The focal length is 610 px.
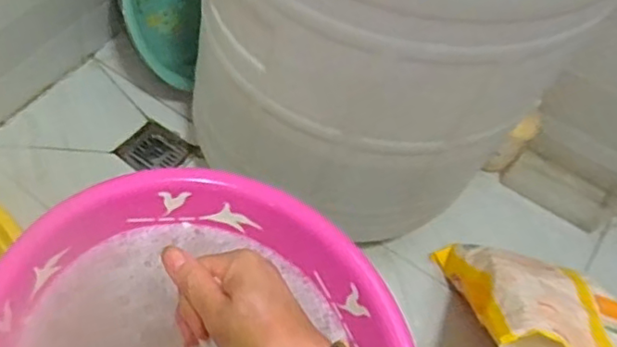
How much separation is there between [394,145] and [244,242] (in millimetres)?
216

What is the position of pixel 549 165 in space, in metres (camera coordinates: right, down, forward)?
(0.391, -0.017, 1.185)

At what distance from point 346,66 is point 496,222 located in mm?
570

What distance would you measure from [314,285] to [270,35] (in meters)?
0.264

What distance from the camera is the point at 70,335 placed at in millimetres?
518

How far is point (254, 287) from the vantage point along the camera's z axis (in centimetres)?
37.9

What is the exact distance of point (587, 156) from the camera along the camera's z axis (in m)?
1.146

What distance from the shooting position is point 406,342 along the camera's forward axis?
54.5 centimetres

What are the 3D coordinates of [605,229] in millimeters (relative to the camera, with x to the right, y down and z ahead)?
(451, 88, 1133)

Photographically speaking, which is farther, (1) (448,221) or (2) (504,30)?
(1) (448,221)

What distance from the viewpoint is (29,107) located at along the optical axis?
3.379ft

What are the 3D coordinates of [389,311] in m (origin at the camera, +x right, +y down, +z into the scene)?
(0.061, 0.116, 0.556)

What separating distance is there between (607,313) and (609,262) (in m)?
0.252

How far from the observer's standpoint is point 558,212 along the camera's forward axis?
1.151m

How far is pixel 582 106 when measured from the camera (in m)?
1.095

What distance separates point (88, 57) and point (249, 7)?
0.601m

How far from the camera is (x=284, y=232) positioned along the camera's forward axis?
589 mm

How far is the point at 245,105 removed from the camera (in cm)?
75.1

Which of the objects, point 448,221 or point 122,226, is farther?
point 448,221

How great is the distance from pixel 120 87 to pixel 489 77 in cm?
70.2
